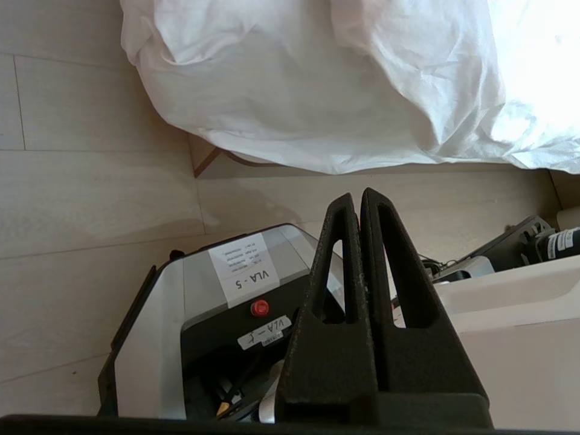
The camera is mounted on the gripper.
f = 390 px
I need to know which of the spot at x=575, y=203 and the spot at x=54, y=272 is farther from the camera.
the spot at x=575, y=203

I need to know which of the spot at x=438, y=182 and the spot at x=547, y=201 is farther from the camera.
the spot at x=547, y=201

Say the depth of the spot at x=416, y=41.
531 millimeters

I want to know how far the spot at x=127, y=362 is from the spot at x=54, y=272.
328 millimeters

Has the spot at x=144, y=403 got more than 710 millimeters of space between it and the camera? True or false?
false

